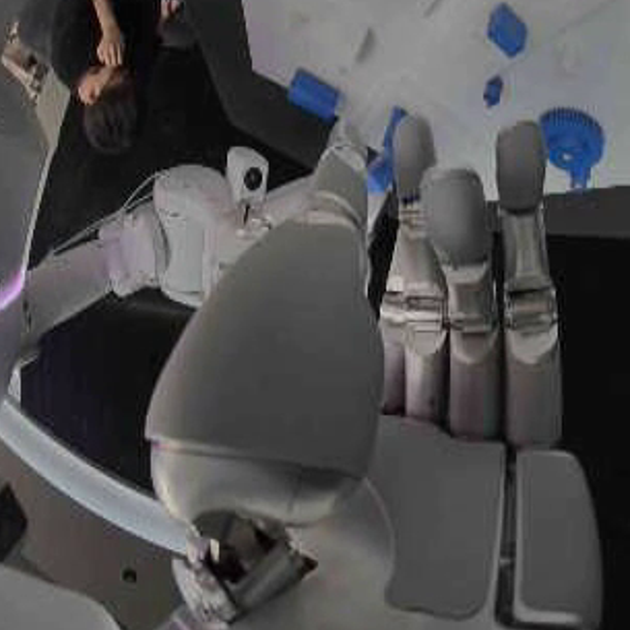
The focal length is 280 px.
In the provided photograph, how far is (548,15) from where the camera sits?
7.7 centimetres

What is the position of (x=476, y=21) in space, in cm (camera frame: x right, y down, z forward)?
(9.7, -14.3, 11.2)

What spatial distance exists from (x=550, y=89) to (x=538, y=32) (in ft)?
0.15

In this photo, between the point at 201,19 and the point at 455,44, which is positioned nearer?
the point at 455,44

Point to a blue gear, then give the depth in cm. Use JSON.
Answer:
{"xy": [567, 139], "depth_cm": 13.4}

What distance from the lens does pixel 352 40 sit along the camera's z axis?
17.3cm

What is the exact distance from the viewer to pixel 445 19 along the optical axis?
0.12m

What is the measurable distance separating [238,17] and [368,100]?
0.16 m

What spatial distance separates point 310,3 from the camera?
0.538ft

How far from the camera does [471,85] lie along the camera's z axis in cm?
16.5

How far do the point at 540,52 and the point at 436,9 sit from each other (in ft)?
0.24

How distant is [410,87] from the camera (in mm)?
208

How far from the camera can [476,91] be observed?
168 millimetres

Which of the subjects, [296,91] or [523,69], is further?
[296,91]

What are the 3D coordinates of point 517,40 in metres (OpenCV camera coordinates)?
(0.110, -0.118, 0.094)

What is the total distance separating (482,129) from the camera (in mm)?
205

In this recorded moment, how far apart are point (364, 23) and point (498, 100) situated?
0.12 metres

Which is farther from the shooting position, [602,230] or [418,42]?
[602,230]
